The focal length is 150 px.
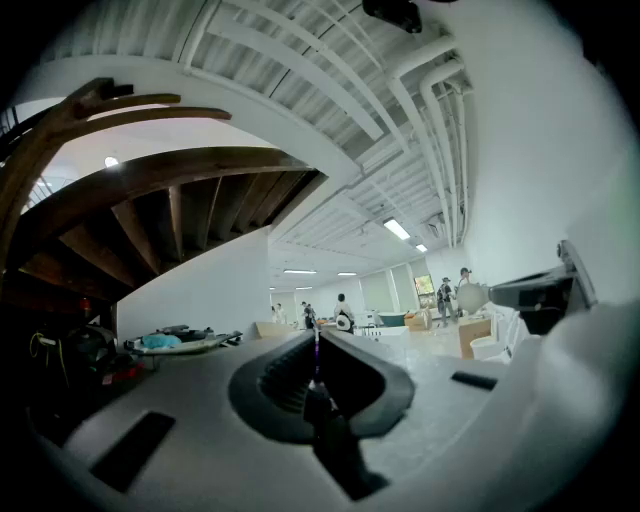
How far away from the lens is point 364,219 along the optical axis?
2.290 metres

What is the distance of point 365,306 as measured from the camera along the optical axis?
6195 mm

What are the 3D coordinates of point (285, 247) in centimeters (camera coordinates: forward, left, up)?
(310.0, 66.5, 17.4)

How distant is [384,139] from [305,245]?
268.4 cm

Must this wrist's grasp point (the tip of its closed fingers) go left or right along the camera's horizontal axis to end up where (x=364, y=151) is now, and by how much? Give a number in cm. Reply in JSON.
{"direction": "right", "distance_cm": 40.7}

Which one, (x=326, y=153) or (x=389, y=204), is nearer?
(x=326, y=153)

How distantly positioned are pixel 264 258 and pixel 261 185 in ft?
3.737

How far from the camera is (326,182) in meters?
1.404

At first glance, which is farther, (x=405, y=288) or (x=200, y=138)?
(x=405, y=288)

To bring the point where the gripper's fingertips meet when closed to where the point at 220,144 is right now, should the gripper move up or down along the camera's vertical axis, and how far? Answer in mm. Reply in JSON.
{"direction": "up", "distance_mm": 678}

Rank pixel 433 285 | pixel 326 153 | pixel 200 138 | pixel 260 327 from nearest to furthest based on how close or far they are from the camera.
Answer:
pixel 200 138, pixel 326 153, pixel 260 327, pixel 433 285

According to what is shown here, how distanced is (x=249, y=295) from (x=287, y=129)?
1766mm

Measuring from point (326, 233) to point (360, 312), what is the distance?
446.9cm

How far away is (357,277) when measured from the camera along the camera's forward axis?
6517 millimetres

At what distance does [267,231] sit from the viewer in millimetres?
2212

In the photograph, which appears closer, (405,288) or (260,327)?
(260,327)

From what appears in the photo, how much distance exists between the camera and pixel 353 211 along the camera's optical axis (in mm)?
2044

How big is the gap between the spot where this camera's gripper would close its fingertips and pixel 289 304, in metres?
6.194

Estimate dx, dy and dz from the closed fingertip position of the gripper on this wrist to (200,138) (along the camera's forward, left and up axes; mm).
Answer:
(449, 632, 682)

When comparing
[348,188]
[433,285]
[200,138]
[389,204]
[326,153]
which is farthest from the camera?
[433,285]

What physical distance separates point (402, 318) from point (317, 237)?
4.304 meters

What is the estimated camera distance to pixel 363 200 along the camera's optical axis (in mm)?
2153

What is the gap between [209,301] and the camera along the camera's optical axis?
1.398 metres

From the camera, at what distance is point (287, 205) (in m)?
1.894

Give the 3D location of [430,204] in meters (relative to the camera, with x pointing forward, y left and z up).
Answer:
(2.316, -2.084, 0.948)

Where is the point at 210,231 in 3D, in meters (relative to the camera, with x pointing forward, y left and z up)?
(1.431, 1.161, 0.265)

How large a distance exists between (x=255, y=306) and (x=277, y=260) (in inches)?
93.59
